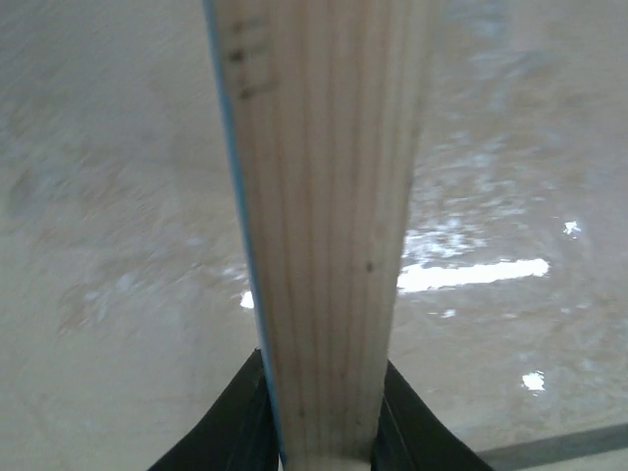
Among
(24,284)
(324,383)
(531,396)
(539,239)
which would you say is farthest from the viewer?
(531,396)

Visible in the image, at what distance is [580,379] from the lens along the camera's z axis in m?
0.196

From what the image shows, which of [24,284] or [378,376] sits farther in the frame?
[24,284]

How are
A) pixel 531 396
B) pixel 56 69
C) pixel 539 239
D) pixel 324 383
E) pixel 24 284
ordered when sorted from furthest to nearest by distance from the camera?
pixel 531 396
pixel 539 239
pixel 24 284
pixel 56 69
pixel 324 383

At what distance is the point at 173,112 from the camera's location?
0.116m

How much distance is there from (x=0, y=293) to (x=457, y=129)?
167 mm

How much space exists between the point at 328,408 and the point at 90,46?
11.3cm

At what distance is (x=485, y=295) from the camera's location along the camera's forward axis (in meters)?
0.164

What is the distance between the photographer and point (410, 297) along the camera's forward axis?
158 mm

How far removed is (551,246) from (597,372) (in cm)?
8.9

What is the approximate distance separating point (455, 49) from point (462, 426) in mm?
176

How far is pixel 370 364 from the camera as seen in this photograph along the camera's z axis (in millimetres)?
61

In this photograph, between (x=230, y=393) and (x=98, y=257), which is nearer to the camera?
(x=230, y=393)

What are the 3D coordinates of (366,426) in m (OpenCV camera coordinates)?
(0.009, 0.035, 0.070)

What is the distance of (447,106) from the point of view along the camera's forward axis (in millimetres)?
129

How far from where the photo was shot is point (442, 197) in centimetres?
14.2

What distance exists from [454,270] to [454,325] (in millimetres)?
28

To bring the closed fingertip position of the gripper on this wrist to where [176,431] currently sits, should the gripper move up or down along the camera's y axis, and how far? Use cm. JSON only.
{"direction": "down", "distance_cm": 5.1}

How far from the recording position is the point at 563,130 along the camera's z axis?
0.458 ft

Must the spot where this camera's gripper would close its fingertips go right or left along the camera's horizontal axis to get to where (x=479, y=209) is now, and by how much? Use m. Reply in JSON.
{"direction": "right", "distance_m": 0.062}

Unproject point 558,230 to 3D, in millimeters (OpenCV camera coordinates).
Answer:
(101, -3, 157)

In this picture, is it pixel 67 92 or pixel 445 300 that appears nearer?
pixel 67 92

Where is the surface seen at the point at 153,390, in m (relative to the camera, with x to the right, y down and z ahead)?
(-0.066, 0.063, 0.155)

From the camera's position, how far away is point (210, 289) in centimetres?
14.2

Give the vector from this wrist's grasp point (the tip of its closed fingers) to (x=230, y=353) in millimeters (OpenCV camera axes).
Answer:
(-36, 13, 59)

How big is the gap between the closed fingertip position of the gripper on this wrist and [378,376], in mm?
35

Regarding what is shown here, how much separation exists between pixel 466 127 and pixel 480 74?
0.017 meters
